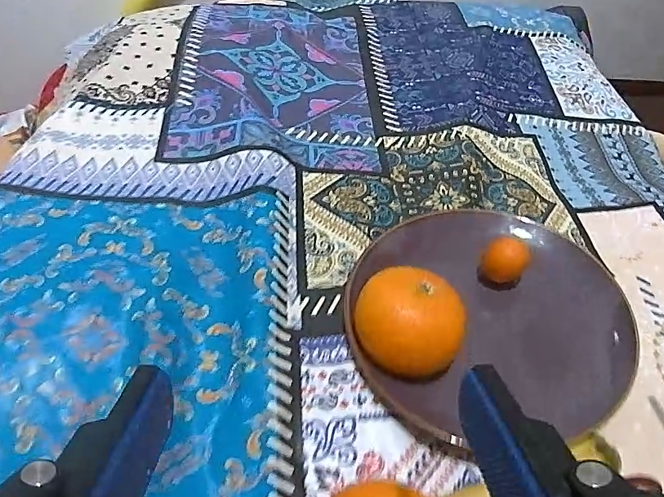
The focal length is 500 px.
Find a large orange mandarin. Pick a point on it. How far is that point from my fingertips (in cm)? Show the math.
Where the fingertips would meet: at (318, 373), depth ≈ 13.1 cm
Large orange mandarin: at (410, 321), depth ≈ 25.9 cm
Forward = object depth - fingertip depth = 25.9 - 13.1 = 12.8 cm
Right of the fingertips ≈ 4.8 cm
Down from the fingertips ≈ 0.7 cm
Straight-line distance = sqrt(forward^2 + right^2 + down^2) = sqrt(12.8^2 + 4.8^2 + 0.7^2) = 13.7 cm
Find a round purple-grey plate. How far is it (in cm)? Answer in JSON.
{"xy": [562, 353], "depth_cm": 29.1}
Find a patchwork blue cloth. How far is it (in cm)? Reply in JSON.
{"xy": [104, 281], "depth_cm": 29.4}
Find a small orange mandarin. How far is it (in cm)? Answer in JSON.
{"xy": [504, 259], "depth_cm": 31.3}
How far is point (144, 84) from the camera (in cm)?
44.4
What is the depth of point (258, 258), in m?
0.32
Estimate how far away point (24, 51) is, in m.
1.13
